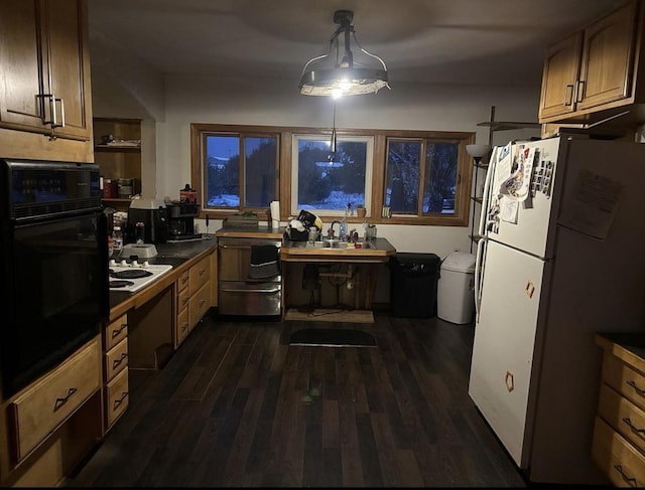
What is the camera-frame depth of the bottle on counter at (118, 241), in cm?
347.5
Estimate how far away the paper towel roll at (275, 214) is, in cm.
468.4
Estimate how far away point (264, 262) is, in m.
4.152
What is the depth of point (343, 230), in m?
4.660
